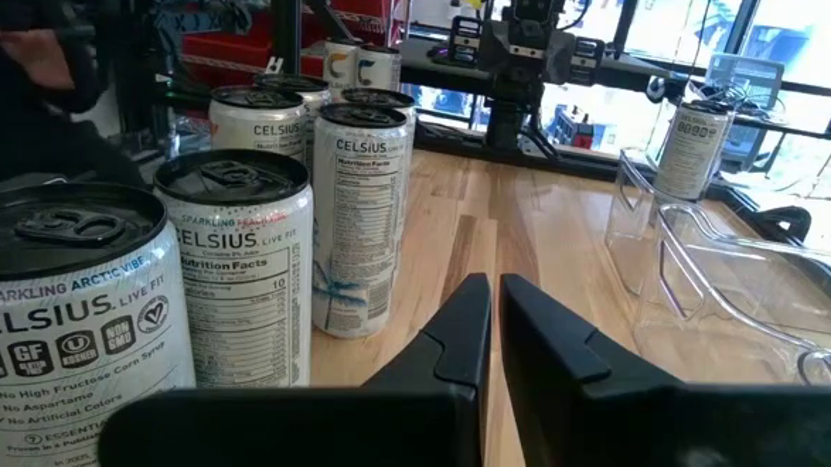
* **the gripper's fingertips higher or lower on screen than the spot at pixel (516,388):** Higher.
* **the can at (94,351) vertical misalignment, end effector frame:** Down 0.023m.
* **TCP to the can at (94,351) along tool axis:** 0.007m.
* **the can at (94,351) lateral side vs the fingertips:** Left.
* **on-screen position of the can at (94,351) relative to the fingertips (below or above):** Below.
